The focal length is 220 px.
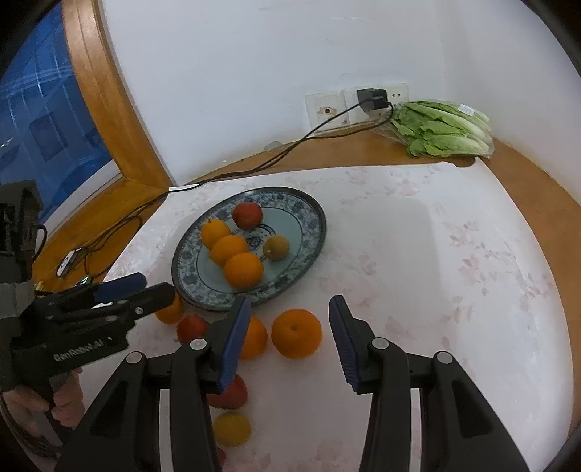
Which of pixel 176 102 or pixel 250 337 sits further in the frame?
pixel 176 102

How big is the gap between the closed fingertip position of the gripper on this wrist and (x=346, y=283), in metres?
0.070

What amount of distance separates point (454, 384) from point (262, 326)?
0.432ft

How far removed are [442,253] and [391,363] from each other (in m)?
0.154

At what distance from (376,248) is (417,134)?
259 millimetres

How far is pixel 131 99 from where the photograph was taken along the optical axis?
0.284 meters

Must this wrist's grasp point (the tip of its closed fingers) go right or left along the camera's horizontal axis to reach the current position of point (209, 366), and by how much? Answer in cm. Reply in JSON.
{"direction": "left", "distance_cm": 3.1}

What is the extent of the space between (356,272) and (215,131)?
15.38 inches

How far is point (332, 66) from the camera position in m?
0.352

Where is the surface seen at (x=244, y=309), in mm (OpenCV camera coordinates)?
(-23, 32, 105)

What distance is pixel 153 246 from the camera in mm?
295

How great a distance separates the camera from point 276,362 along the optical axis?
5.91 inches

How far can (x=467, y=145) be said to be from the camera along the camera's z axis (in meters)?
0.248

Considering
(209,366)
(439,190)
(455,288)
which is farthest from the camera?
(439,190)

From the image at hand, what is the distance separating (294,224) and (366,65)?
16.36 inches

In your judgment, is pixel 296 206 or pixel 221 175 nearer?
pixel 296 206

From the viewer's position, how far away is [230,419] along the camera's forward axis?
0.108 m

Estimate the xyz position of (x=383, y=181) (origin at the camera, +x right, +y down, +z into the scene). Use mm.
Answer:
(120, -83, 269)

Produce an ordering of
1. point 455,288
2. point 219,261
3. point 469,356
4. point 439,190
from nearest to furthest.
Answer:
1. point 469,356
2. point 455,288
3. point 219,261
4. point 439,190

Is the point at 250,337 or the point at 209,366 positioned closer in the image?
the point at 209,366

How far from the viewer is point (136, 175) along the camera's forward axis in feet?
1.256

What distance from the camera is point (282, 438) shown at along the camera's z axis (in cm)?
10.8

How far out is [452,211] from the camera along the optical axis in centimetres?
20.0

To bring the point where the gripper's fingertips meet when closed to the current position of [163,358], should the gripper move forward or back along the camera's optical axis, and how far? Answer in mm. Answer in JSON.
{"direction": "back", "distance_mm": 60}

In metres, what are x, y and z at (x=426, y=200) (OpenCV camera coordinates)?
(0.155, -0.051, 0.224)

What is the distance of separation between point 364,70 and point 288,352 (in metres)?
0.527

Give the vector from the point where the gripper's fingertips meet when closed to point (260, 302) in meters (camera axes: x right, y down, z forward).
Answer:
(-0.026, 0.008, 0.039)
